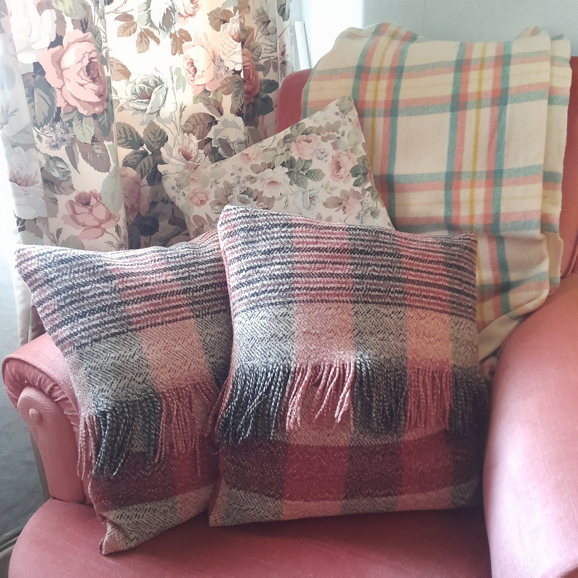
Question: What's the camera's distance to the tartan throw at (465, 149)? Roughly is fine.
Answer: 1393 mm

Question: Find the depth of the pink and grey plaid cushion at (139, 372). Roughly is fine.
Answer: 1127 mm

Question: Now find how far the pink rose print cushion at (283, 174) is from the pink and grey plaid cushion at (139, 372). Roughly is fine.
Answer: 507 mm

Question: Not the pixel distance, the real one: how far is the tartan throw at (465, 149) from the chair cushion at (348, 371)? Roughly is fine.
Answer: 514 mm

Question: quick check: the pink rose print cushion at (283, 174) or the chair cushion at (348, 371) closer to cam?
Answer: the chair cushion

Question: Let me check the distance from the spot at (138, 37) to the spot at (56, 385). Roughly is fine.
Answer: 727 mm

Question: What is the depth value of the spot at (138, 37)? Roughly is fine.
Answer: 1519 mm

Question: What's the z-distance of the spot at (520, 395) from the camera? Roughly is fine.
Answer: 1127 mm

